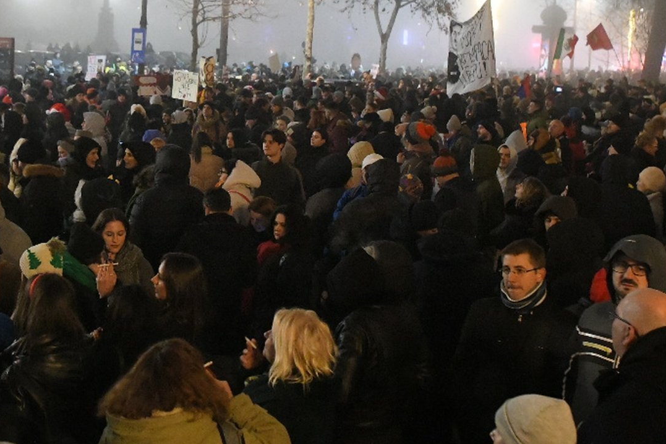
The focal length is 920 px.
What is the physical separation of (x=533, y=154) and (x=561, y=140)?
250 centimetres

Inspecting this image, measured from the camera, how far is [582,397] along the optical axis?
174 inches

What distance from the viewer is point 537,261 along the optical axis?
468 cm

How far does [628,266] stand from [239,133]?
7332 millimetres

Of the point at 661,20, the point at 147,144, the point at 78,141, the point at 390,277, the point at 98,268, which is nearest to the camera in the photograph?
the point at 390,277

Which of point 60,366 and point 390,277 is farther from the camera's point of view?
point 390,277

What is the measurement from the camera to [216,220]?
6.01m

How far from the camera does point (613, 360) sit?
171 inches

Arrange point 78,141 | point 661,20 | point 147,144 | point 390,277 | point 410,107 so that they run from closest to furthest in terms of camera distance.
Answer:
point 390,277 < point 78,141 < point 147,144 < point 410,107 < point 661,20

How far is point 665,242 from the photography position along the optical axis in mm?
9132

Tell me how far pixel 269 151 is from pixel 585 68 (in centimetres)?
5516

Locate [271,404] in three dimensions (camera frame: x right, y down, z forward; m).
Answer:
(-0.25, 0.73, 3.76)

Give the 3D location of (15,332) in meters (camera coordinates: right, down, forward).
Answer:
(-1.54, 0.54, 4.37)

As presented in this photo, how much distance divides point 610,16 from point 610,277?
6143 centimetres

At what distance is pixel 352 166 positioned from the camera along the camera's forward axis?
910 cm

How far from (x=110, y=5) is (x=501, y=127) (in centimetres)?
6345

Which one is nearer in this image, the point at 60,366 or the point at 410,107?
the point at 60,366

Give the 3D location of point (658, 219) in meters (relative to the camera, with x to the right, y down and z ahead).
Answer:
(2.88, -0.05, 8.56)

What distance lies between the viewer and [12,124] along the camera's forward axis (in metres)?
10.8

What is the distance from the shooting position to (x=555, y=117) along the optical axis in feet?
49.8

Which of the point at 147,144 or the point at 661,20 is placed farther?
the point at 661,20

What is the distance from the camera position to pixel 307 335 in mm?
3817

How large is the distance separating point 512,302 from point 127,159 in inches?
217
